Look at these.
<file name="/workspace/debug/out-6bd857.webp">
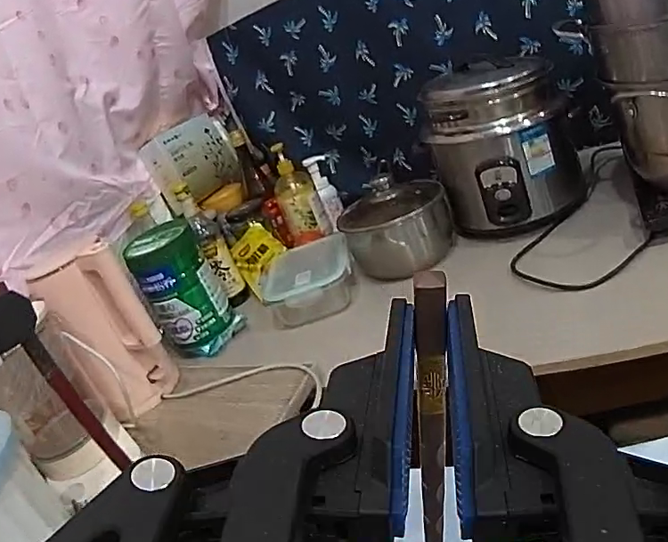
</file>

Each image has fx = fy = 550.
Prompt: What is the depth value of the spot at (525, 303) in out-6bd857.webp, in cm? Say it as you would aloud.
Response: sixty-nine centimetres

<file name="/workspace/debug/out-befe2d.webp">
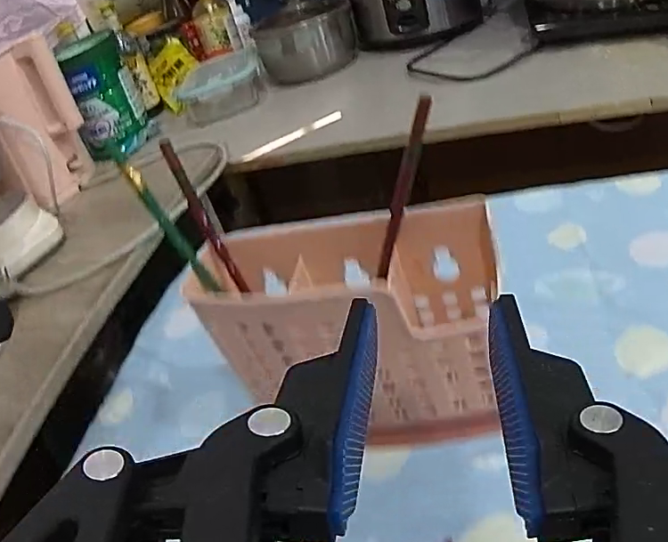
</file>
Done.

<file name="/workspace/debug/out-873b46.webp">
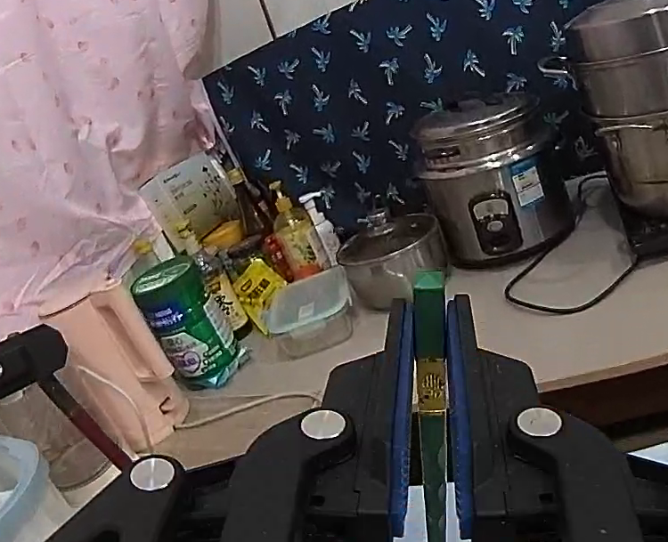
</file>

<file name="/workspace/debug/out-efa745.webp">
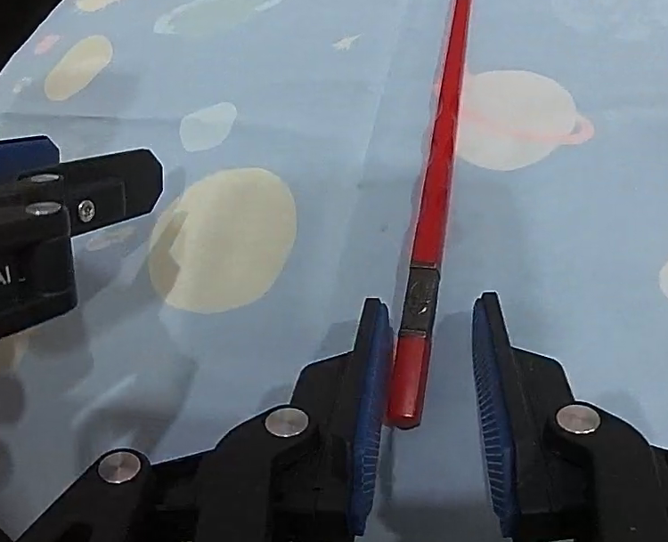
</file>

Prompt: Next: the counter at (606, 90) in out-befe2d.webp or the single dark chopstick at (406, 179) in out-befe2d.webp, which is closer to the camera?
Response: the single dark chopstick

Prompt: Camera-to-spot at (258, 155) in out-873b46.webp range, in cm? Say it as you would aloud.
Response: one hundred thirty-one centimetres

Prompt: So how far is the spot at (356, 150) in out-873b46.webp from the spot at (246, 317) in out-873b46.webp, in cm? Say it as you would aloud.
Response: forty-five centimetres

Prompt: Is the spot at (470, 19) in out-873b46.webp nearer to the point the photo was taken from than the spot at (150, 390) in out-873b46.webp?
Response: no

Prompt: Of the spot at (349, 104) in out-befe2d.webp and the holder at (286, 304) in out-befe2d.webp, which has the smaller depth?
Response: the holder at (286, 304) in out-befe2d.webp

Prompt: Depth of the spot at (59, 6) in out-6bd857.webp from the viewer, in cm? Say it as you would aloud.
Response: eighty-seven centimetres

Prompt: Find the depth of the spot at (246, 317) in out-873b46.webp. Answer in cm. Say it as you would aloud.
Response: one hundred nine centimetres

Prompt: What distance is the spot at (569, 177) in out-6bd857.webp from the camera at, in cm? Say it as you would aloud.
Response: eighty-two centimetres

